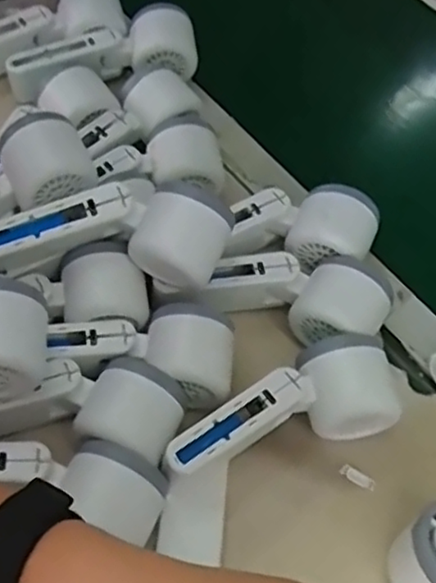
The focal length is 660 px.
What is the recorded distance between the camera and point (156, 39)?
546 millimetres

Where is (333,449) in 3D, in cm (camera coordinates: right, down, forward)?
(7.6, 10.5, 45.3)

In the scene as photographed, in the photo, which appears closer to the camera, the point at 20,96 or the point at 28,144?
the point at 28,144

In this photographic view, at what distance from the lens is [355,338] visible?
439 millimetres

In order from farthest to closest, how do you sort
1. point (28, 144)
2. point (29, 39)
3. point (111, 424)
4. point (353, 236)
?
point (29, 39) → point (353, 236) → point (28, 144) → point (111, 424)

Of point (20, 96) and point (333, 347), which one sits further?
point (20, 96)

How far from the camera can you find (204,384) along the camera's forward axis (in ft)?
1.386

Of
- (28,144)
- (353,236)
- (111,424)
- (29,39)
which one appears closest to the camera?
(111,424)

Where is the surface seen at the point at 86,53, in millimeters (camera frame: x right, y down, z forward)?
(-111, -201, 542)

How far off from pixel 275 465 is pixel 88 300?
163 millimetres

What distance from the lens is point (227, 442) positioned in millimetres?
396

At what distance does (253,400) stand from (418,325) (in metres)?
0.164

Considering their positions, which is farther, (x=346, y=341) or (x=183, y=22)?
(x=183, y=22)

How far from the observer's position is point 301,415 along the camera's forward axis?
0.450 m

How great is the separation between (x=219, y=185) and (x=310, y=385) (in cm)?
17.5

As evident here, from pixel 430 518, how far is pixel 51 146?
12.77 inches

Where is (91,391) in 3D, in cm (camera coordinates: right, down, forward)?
(-8.0, 6.2, 40.8)

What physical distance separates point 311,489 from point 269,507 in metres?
0.031

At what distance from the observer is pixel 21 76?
51.9 centimetres

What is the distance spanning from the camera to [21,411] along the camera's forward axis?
39.3 centimetres

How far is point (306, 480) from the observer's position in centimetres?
44.3

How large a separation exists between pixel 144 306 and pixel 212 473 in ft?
0.403

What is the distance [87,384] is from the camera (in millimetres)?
407
